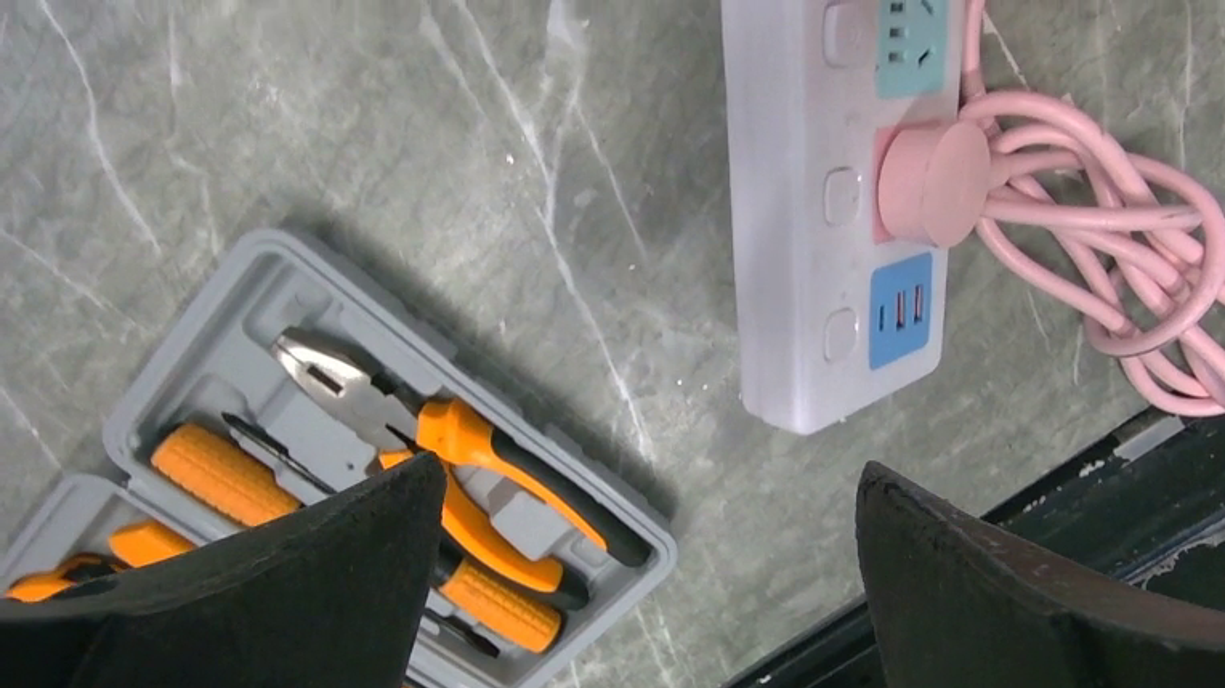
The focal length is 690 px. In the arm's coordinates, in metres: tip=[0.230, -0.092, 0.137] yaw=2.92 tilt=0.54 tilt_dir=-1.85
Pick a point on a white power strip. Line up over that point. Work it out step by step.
White power strip: at (842, 68)
Going straight down, the gripper lands at: (652, 322)
Gap right in the image: about 0.051 m
Gap up in the image: about 0.085 m
Image right, in the arm's axes = (cos(yaw), sin(yaw)) = (cos(2.92), sin(2.92)) = (-0.976, 0.220)
Image up, in the arm's axes = (-sin(yaw), cos(yaw)) = (-0.220, -0.976)
Move = gap right * image right + gap up * image up = 0.051 * (-0.976, 0.220) + 0.085 * (-0.220, -0.976) = (-0.068, -0.072) m
New position = tip + move = (0.230, -0.092) + (-0.068, -0.072) = (0.162, -0.164) m
Distance to move = sqrt((-0.068)^2 + (-0.072)^2) = 0.099 m
Lined up before moving (within 0.02 m)? 0.099 >= 0.02, so no
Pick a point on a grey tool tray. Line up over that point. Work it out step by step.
Grey tool tray: at (286, 284)
Going straight down, the gripper lands at: (652, 322)
Gap right in the image: about -0.137 m
Gap up in the image: about 0.015 m
Image right, in the arm's axes = (cos(yaw), sin(yaw)) = (cos(2.92), sin(2.92)) = (-0.976, 0.220)
Image up, in the arm's axes = (-sin(yaw), cos(yaw)) = (-0.220, -0.976)
Move = gap right * image right + gap up * image up = -0.137 * (-0.976, 0.220) + 0.015 * (-0.220, -0.976) = (0.130, -0.045) m
New position = tip + move = (0.230, -0.092) + (0.130, -0.045) = (0.360, -0.137) m
Distance to move = sqrt(0.130^2 + (-0.045)^2) = 0.138 m
Lined up before moving (within 0.02 m)? 0.138 >= 0.02, so no
